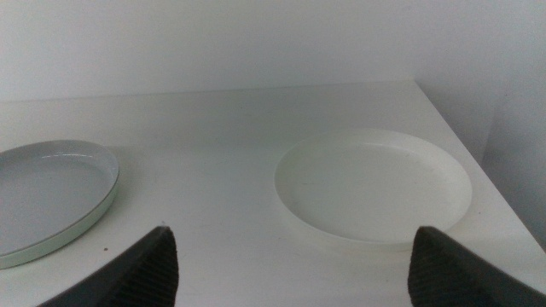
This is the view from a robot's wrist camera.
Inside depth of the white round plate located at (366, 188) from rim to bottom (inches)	0.6
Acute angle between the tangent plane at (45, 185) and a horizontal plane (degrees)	2
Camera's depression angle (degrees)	33
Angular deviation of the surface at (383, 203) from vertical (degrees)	89
